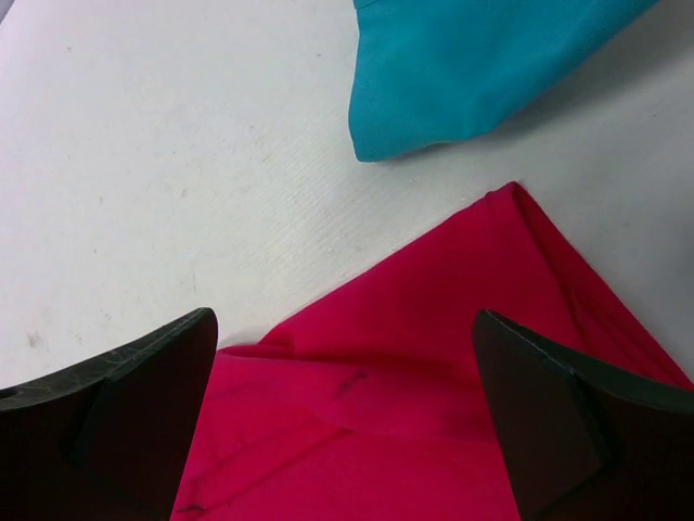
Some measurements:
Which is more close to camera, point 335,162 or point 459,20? Point 459,20 is closest.
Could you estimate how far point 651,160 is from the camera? Depth: 17.9 centimetres.
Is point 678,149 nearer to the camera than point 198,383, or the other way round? The closer one is point 198,383.
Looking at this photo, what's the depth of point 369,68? Approximately 20.4 centimetres.
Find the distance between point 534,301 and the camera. The depth is 19.7 centimetres.
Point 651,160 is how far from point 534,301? My estimate is 7.7 centimetres.
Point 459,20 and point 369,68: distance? 4.7 centimetres
